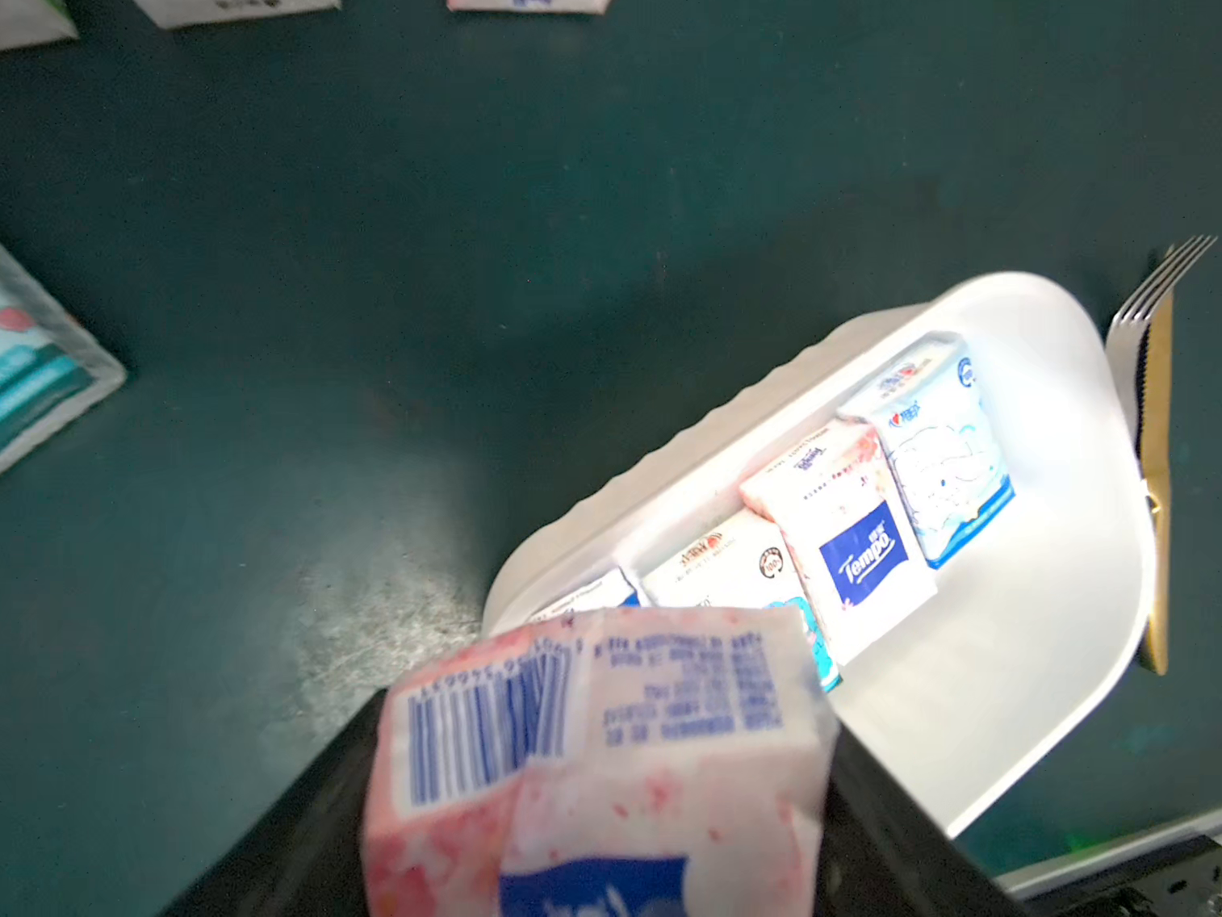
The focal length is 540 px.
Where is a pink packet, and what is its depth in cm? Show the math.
Position in the image: (603, 705)
Opposite edges: (374, 762), (830, 762)
Span in pixels = 830 - 374 = 456 px
True span ≈ 5.5 cm
Depth = focal length * true span / span in pixels = 540 * 5.5 / 456 = 6.5 cm
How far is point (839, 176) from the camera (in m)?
0.22
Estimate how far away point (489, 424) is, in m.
0.20
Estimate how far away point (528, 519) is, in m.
0.20
